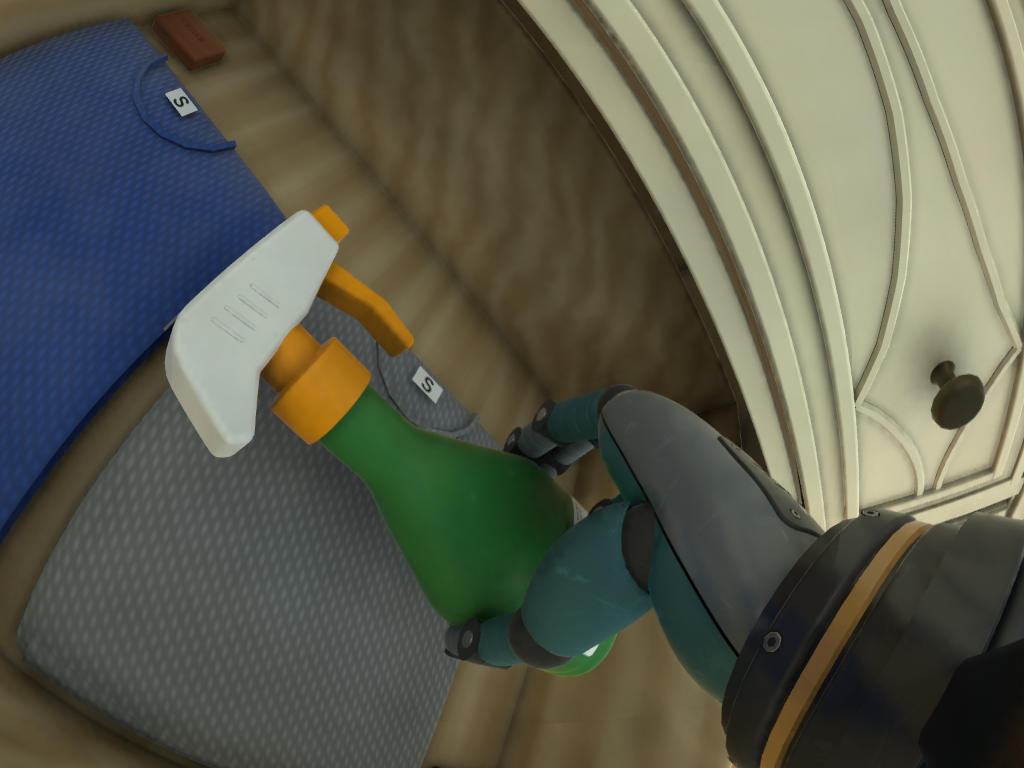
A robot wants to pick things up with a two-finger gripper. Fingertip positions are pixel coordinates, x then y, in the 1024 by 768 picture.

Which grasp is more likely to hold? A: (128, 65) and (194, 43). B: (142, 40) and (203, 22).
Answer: B

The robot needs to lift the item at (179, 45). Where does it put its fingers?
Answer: [[150, 57], [216, 29]]

